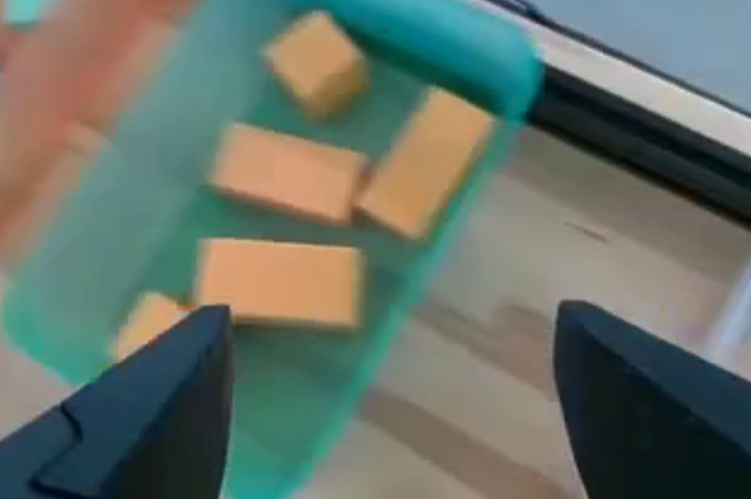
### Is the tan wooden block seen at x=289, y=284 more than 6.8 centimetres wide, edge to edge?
No

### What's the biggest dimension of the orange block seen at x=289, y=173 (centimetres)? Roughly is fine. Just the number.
6

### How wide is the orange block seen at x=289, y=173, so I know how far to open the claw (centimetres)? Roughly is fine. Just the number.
3

